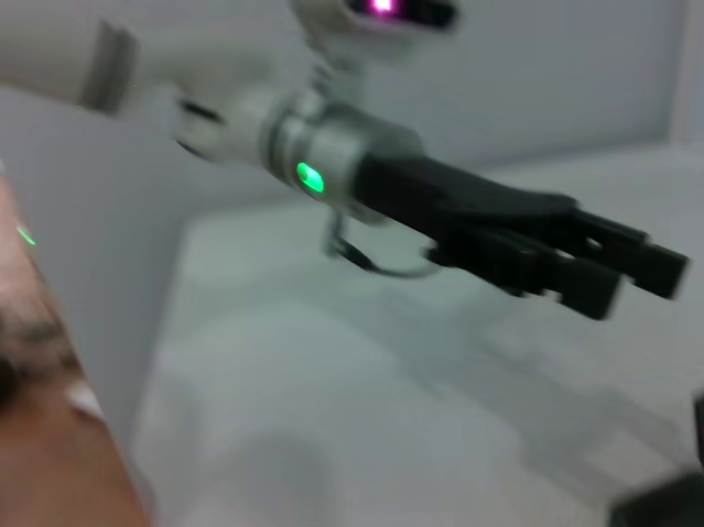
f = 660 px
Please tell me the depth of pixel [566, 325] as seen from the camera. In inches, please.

19.6 inches

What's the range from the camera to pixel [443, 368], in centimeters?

47.0 centimeters

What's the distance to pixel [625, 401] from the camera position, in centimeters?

42.7 centimeters

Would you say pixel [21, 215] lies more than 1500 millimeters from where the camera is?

nope

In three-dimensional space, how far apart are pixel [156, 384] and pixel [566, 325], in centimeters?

30.4 centimeters

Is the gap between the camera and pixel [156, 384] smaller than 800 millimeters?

yep

